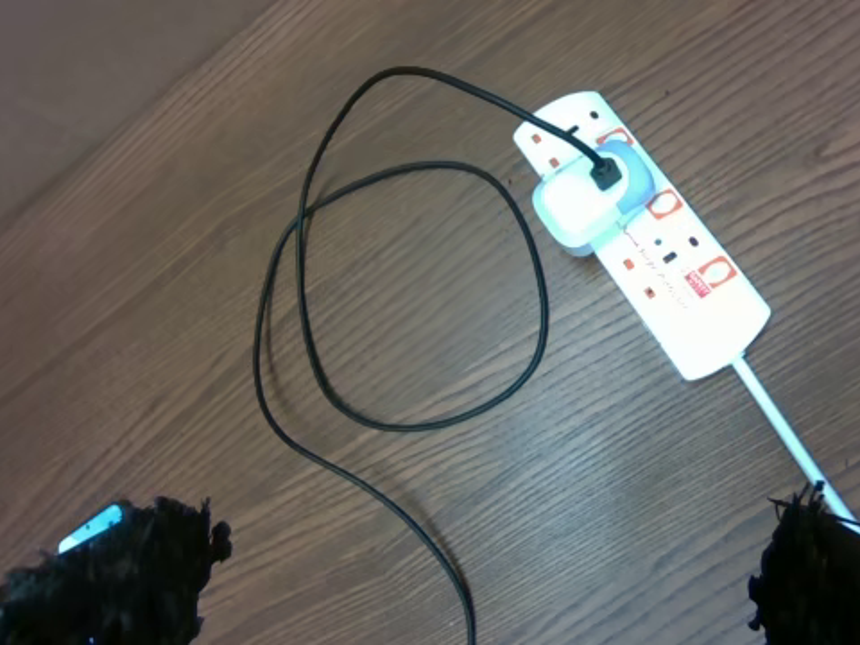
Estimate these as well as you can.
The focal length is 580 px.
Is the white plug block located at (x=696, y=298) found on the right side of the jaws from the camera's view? yep
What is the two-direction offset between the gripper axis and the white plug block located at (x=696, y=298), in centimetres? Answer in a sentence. It's 12.1 centimeters to the right and 6.2 centimeters down in the gripper's frame.
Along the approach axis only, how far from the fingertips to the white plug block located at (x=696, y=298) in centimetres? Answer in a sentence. That'd be 25.3 centimeters.
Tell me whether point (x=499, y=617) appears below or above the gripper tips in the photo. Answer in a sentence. Point (x=499, y=617) appears below the gripper tips in the photo.
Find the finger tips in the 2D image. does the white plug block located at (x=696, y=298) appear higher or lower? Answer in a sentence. In the 2D image, the white plug block located at (x=696, y=298) appears higher than the finger tips.
